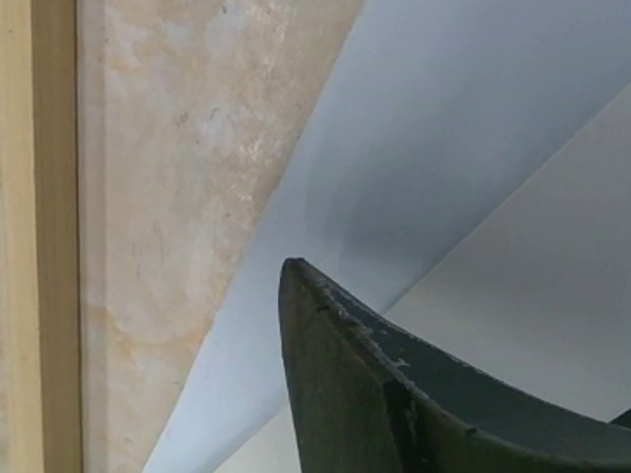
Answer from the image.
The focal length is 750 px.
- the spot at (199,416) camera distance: 19.1 cm.
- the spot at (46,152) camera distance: 18.4 cm.
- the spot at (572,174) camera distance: 13.6 cm.
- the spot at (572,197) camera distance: 13.7 cm.
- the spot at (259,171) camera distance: 16.7 cm.
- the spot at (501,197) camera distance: 14.3 cm.
